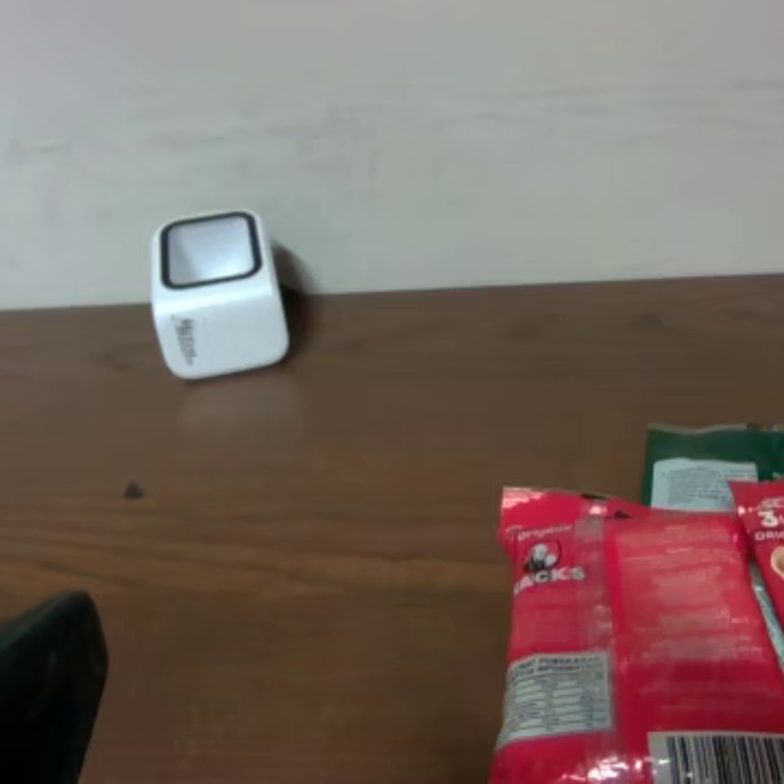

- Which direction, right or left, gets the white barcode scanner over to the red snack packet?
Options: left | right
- right
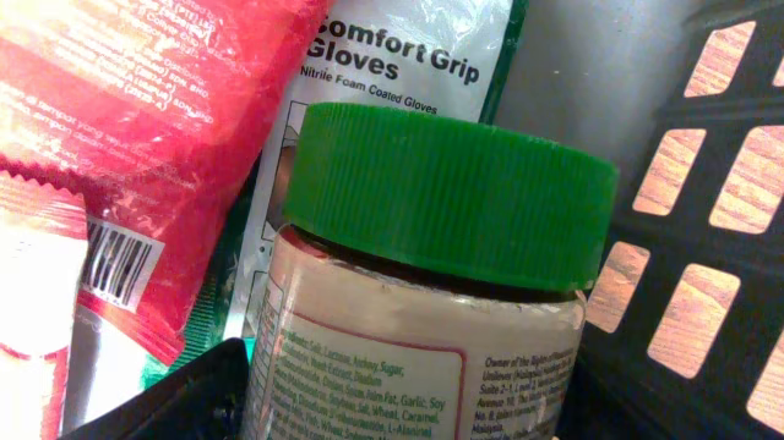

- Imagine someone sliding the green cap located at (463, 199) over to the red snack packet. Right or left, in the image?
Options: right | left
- left
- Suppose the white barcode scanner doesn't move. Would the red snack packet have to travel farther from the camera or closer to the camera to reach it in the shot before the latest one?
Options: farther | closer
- farther
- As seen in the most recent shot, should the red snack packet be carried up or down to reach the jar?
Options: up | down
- down
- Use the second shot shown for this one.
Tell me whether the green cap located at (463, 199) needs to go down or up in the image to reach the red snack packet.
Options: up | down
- up
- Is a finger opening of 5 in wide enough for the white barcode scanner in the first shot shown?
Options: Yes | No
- Yes
